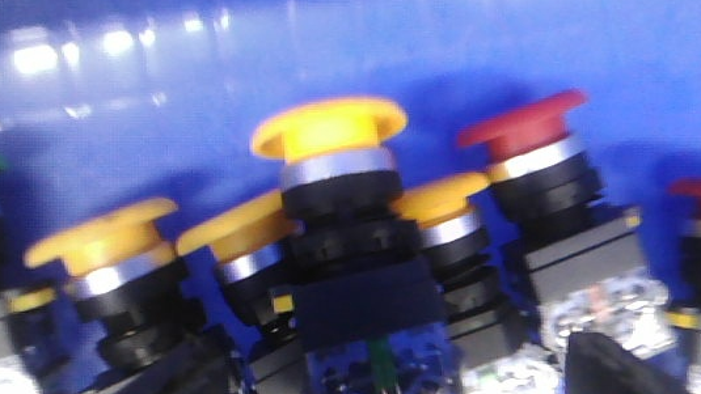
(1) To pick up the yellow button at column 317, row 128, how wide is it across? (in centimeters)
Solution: roughly 1.1 cm
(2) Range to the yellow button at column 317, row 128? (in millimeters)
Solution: roughly 146 mm
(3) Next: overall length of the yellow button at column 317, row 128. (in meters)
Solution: roughly 0.038 m
